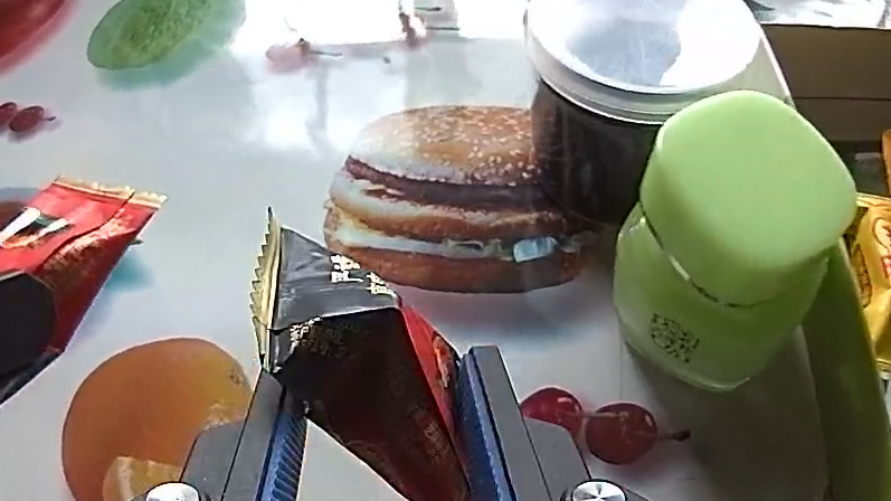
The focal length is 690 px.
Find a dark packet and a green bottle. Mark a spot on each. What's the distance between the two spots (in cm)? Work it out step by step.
Dark packet: at (368, 365), depth ≈ 10.6 cm
Green bottle: at (747, 198), depth ≈ 13.5 cm
Difference across the image ≈ 8.6 cm
Depth difference = 13.5 − 10.6 = 2.9 cm
Straight-line distance = √(difference across the image² + depth difference²) = √(8.6² + 2.9²) = 9.1 cm
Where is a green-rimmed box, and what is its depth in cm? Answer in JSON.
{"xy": [859, 82], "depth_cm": 21.6}
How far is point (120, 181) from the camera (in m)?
0.260
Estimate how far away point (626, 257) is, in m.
0.165
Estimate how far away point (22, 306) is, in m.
0.125
